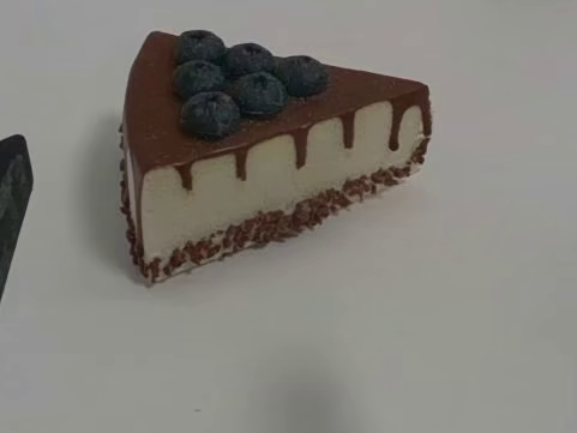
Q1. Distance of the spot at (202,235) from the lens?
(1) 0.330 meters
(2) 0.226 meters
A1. 2

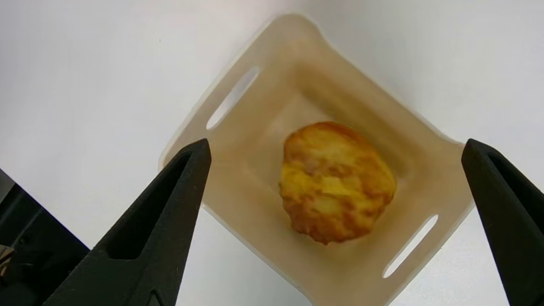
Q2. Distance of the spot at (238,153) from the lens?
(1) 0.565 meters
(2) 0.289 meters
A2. 2

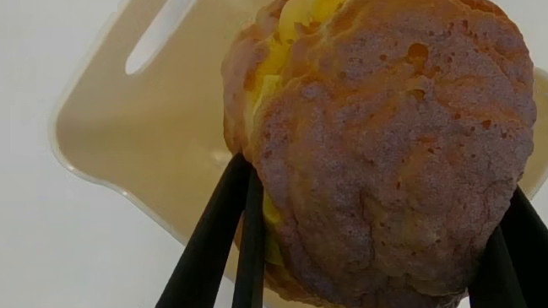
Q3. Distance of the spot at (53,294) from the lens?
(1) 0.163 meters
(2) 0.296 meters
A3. 2

